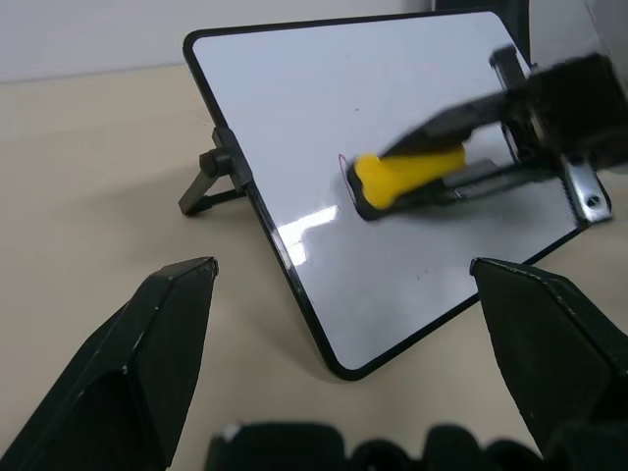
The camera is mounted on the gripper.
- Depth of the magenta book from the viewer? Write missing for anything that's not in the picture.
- missing
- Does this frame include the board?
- yes
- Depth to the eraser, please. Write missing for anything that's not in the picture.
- 20.4 centimeters
